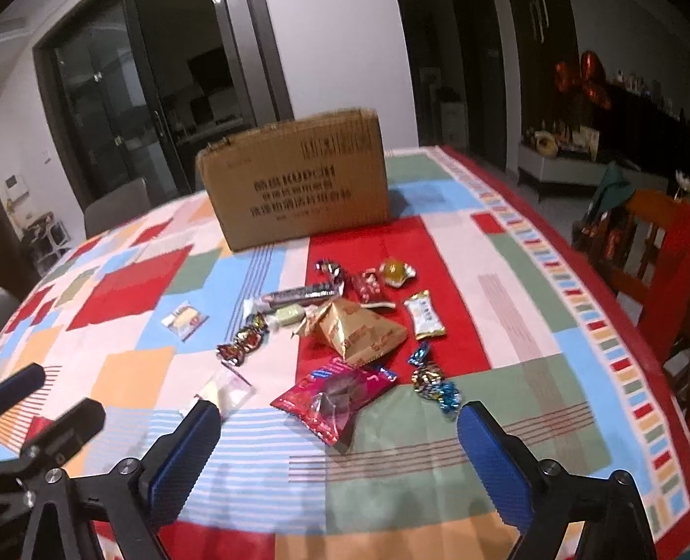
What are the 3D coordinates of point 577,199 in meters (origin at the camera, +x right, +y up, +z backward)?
(2.000, 0.769, -1.991)

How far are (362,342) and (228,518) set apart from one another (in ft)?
0.53

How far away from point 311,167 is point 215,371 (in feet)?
0.84

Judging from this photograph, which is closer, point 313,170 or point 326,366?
point 326,366

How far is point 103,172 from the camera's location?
1463 mm

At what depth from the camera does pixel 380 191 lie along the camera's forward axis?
14.90 inches

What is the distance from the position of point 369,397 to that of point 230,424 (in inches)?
4.42

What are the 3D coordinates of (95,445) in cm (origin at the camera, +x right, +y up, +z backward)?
(-25.3, -15.7, -19.1)

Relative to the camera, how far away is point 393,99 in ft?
4.25

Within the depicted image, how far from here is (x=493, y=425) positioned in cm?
8.3

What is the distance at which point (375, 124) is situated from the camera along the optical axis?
32.5 centimetres

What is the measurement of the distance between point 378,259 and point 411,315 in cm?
10.3

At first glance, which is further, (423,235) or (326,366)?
(423,235)

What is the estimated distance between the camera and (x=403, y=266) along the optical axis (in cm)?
30.9

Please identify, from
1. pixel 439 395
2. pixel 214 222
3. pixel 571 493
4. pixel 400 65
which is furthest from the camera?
pixel 400 65

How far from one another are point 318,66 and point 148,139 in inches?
42.23

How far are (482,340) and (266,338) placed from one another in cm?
19.6

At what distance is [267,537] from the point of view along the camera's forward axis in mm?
134

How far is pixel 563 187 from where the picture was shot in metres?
1.98

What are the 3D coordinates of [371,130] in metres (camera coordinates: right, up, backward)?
(0.032, 0.178, -0.329)

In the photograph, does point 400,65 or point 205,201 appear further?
point 400,65

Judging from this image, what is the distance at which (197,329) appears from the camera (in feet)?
1.00

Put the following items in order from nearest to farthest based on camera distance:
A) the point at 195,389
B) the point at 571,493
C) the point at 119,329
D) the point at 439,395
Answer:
the point at 571,493
the point at 439,395
the point at 195,389
the point at 119,329
